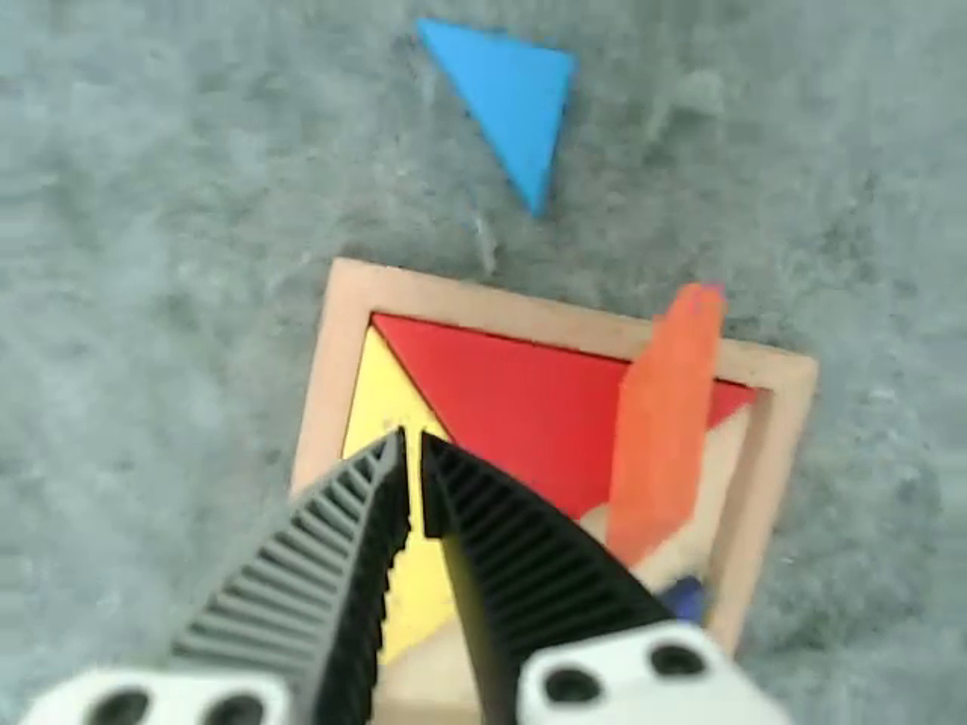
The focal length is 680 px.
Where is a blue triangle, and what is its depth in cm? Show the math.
Location: (512, 91)
Endpoints: (475, 120), (572, 57)
Span in the image = sqrt((572 - 475)^2 + (120 - 57)^2) = 116 px
True span ≈ 2.5 cm
Distance = focal length * true span / span in the image = 680 * 2.5 / 116 = 14.7 cm
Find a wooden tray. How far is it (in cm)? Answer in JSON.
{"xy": [454, 305], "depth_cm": 15.4}
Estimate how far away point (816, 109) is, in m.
0.171
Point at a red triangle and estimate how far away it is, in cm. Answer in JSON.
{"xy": [515, 401], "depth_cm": 16.1}
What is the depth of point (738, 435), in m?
0.176
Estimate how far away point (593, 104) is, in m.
0.162
